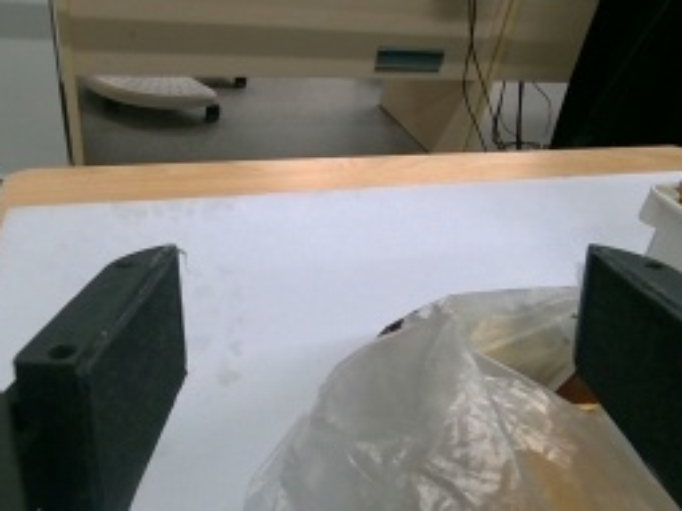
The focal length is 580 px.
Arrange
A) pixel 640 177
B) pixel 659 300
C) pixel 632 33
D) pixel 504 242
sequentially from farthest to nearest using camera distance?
pixel 632 33, pixel 640 177, pixel 504 242, pixel 659 300

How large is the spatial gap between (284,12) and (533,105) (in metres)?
0.97

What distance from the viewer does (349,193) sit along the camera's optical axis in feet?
1.58

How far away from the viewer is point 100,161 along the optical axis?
1586mm

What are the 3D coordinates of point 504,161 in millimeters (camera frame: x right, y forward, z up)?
(172, 616, 99)

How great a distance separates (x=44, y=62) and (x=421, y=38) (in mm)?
948

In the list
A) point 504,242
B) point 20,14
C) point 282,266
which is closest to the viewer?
point 282,266

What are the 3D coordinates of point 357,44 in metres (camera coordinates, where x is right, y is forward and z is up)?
(0.041, 1.519, 0.557)

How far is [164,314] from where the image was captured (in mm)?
91

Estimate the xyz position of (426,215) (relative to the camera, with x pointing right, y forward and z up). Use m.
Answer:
(0.070, 0.478, 0.033)

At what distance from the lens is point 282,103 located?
6.971ft

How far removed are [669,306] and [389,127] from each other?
208.8 cm

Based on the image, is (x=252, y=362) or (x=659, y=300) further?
(x=252, y=362)

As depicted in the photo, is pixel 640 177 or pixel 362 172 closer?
pixel 362 172

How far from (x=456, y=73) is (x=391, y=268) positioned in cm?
142.3

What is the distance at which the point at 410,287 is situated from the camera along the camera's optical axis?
0.40 meters

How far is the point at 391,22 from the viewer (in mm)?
1511

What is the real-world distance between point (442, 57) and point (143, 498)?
5.228 ft

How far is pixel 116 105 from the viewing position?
1879 mm

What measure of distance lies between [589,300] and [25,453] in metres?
0.09

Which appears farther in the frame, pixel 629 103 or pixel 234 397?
pixel 629 103

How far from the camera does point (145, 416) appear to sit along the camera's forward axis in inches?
3.26

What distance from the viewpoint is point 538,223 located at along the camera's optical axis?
499 millimetres
